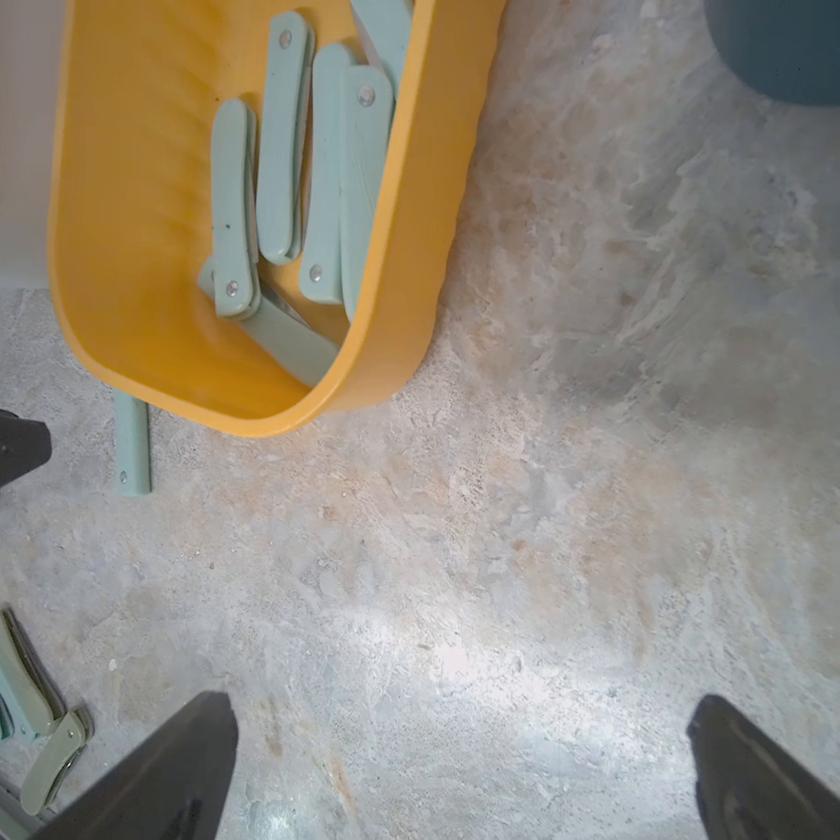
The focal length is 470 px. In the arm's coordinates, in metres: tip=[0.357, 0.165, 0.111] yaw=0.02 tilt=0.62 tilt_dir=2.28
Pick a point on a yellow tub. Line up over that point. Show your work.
Yellow tub: at (157, 59)
Going straight down, the gripper lands at: (563, 582)
Gap right in the image ≈ -0.169 m
Gap up in the image ≈ 0.208 m
Image right, in the arm's axes = (cos(yaw), sin(yaw)) = (cos(0.02), sin(0.02)) = (1.000, 0.020)
Image up, in the arm's axes = (-sin(yaw), cos(yaw)) = (-0.020, 1.000)
Move = gap right * image right + gap up * image up = -0.169 * (1.000, 0.020) + 0.208 * (-0.020, 1.000) = (-0.173, 0.205) m
Goal = tip + move = (0.357, 0.165) + (-0.173, 0.205) = (0.184, 0.370) m
Distance to move = sqrt((-0.173)^2 + 0.205^2) = 0.268 m
Lined up before moving (within 0.02 m)? 0.268 >= 0.02, so no
